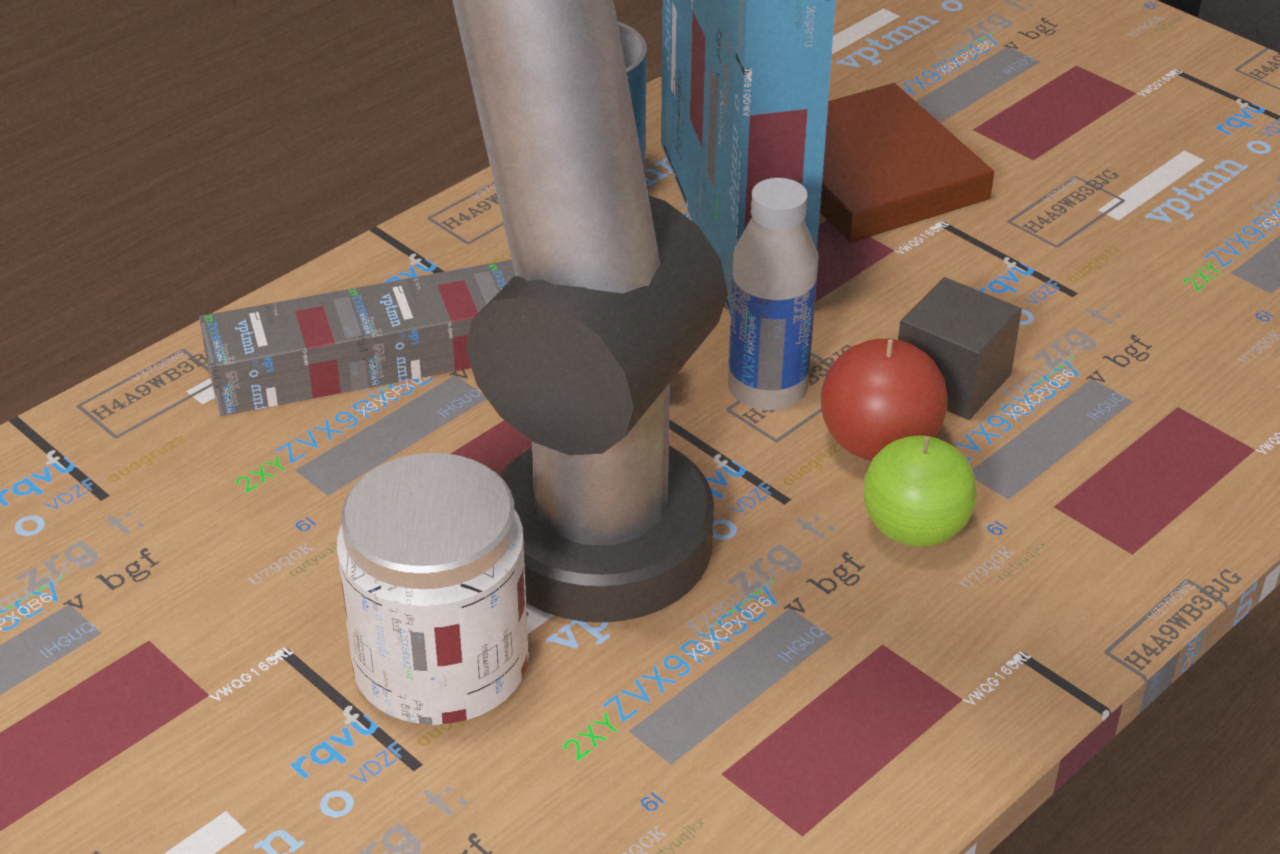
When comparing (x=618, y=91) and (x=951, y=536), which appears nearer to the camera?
(x=618, y=91)

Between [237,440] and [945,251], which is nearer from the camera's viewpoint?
[237,440]

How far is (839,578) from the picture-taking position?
108.9 centimetres

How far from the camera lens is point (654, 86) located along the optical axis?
1.454 m

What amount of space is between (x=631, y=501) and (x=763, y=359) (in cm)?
16.4

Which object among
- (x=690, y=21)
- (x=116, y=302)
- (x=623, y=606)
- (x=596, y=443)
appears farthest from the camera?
(x=116, y=302)

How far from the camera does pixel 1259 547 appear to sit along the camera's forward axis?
1.109 m

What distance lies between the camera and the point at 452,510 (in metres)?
0.968

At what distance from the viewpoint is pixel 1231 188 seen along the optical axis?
4.472ft

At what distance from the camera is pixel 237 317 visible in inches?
46.93

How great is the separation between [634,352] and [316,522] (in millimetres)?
256

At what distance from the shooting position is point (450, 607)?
953mm

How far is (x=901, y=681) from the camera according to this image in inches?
40.76

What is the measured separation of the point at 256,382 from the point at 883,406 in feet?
1.171

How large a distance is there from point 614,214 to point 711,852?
299mm

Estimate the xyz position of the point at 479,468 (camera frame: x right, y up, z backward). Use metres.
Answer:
(-0.077, -0.020, -0.990)

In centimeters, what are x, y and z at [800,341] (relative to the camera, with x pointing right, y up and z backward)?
(9.1, 4.8, -116.5)

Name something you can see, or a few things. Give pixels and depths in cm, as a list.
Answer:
- block (964, 341): 115.9 cm
- jar (434, 588): 94.7 cm
